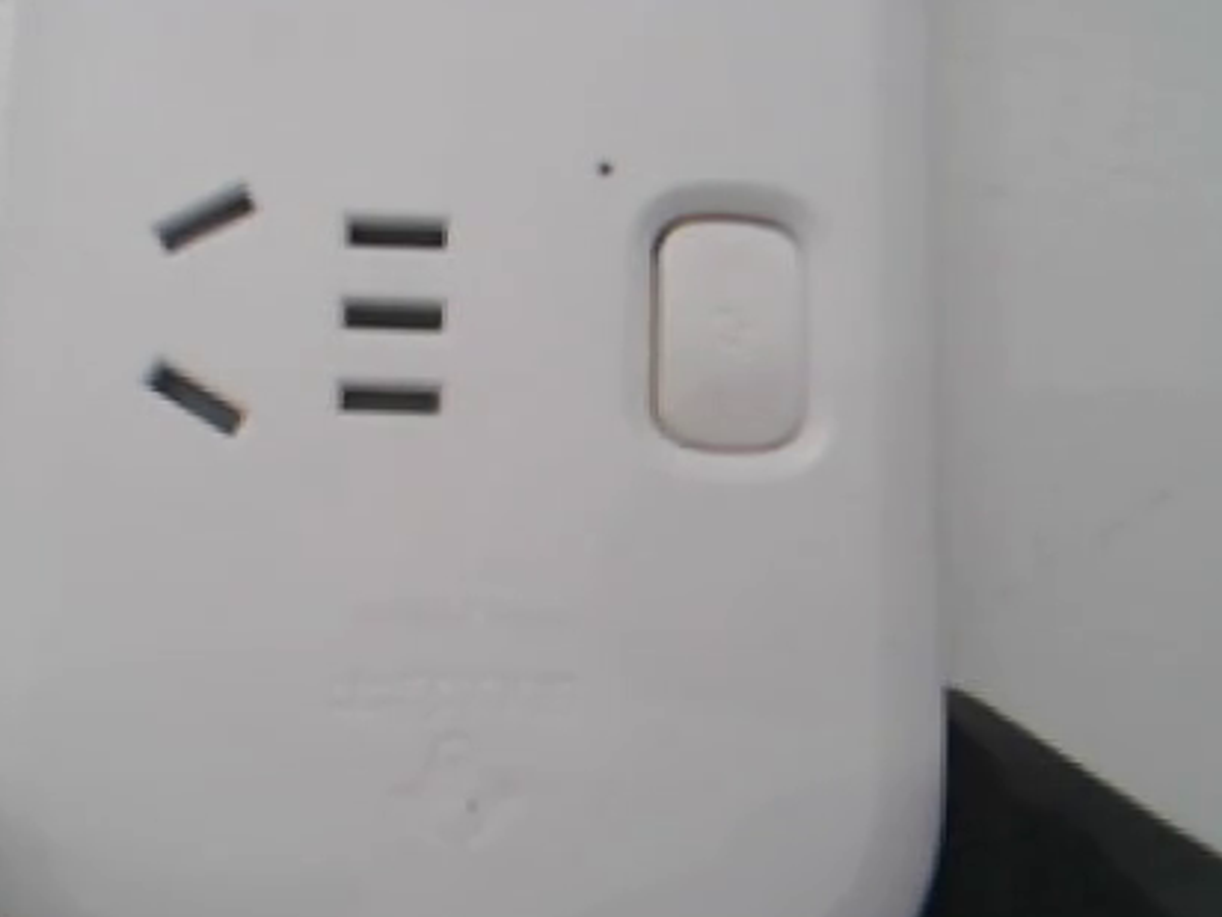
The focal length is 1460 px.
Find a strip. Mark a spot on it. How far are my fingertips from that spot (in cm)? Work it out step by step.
Where the fingertips would meet: at (456, 857), depth ≈ 12.0 cm
Strip: at (443, 565), depth ≈ 10.2 cm
Ahead = object depth - fingertip depth = 10.2 - 12.0 = -1.8 cm
Right of the fingertips ≈ -0.1 cm
Down from the fingertips ≈ -2.5 cm
Straight-line distance = √(ahead² + right² + down²) = √((-1.8)² + (-0.1)² + (-2.5)²) = 3.1 cm
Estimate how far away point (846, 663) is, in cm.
10.4
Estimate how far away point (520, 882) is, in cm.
9.8
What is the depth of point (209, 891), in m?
0.098
